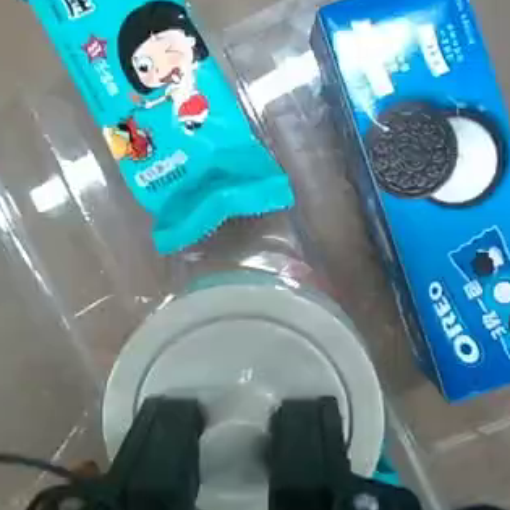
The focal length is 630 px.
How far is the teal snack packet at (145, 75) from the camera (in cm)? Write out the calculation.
Physical size ≈ 4.6 cm
Opposite edges: (87, 106), (206, 44)
Size in the image = sqrt((206 - 87)^2 + (106 - 44)^2) = 134 px
Distance = focal length * physical size / size in the image = 630 * 4.6 / 134 = 21.6 cm
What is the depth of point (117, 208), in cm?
33.6
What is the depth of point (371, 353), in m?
0.34
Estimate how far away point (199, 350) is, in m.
0.16
